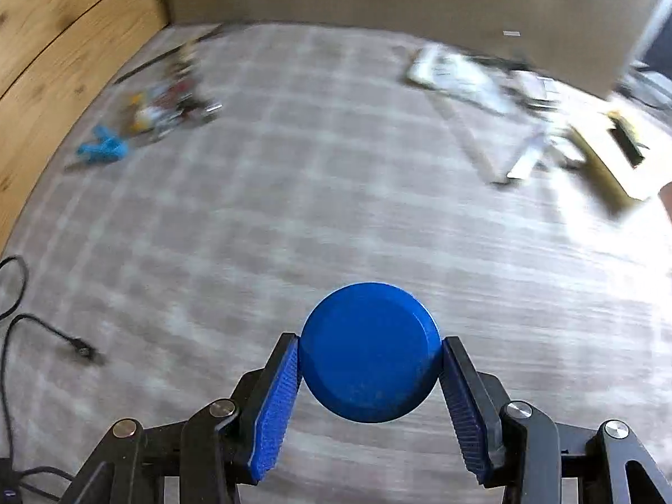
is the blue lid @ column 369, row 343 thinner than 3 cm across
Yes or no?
no
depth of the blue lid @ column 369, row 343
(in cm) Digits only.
10.4
